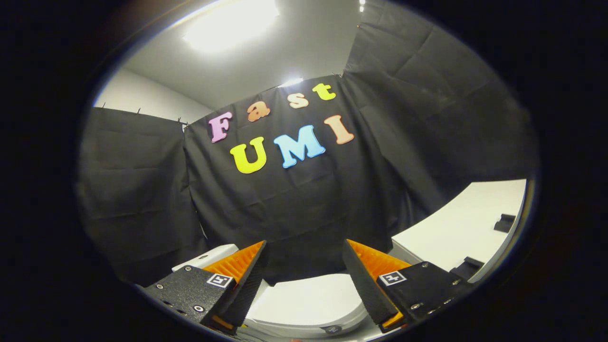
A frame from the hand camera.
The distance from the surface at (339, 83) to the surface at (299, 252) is 1.91 metres.
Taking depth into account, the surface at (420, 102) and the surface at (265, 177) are 1.21 metres apart.
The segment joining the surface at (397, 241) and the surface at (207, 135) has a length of 1.82 metres.
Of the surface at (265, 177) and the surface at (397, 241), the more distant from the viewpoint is the surface at (265, 177).
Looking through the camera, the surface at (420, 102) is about 0.59 metres away.
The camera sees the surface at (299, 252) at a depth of 1.02 metres.
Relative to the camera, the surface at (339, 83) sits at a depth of 1.39 metres.
